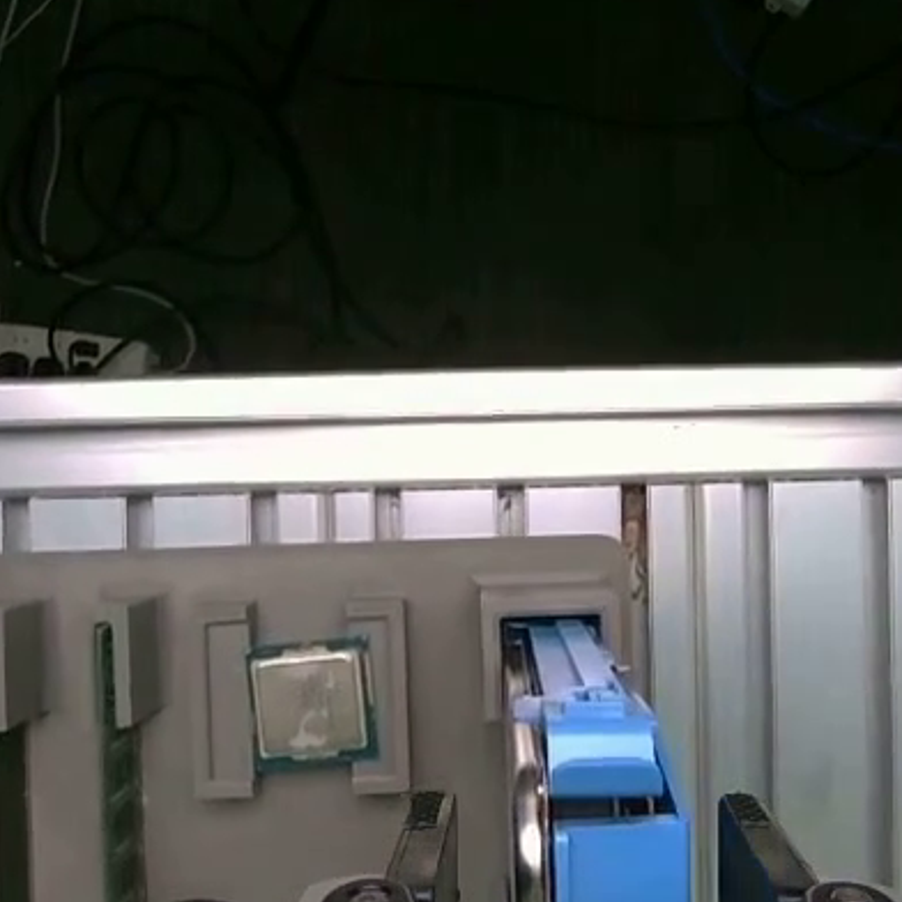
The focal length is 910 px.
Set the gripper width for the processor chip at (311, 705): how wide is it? It's about 3.7cm across.
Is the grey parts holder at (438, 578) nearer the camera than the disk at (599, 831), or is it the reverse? the disk
